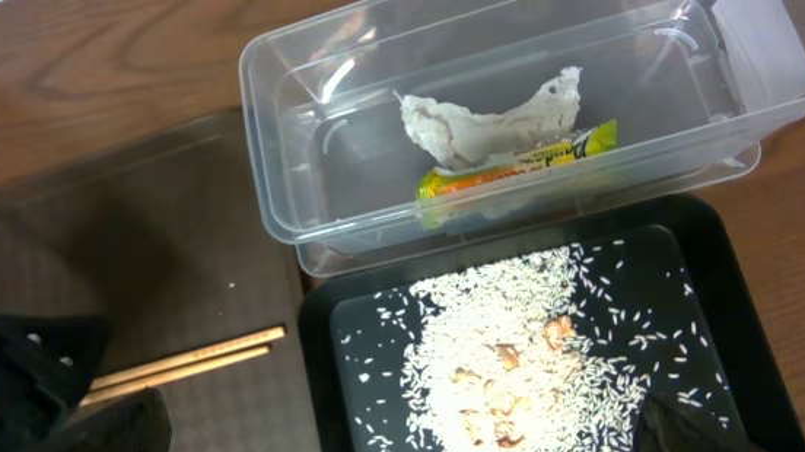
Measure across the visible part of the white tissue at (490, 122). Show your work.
Physical size ~ 11.8 cm
Edge pixels: (410, 137), (579, 107)
Apparent size = sqrt((579 - 410)**2 + (137 - 107)**2) = 172 px
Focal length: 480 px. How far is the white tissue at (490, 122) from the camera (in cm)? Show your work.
Distance = focal length * physical size / apparent size = 480 * 11.8 / 172 = 32.9 cm
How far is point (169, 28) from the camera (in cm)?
42.0
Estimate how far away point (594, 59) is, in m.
0.354
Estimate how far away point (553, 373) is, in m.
0.318
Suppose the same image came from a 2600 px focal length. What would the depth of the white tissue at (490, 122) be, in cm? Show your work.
Distance = focal length * physical size / apparent size = 2600 * 11.8 / 172 = 178.4 cm
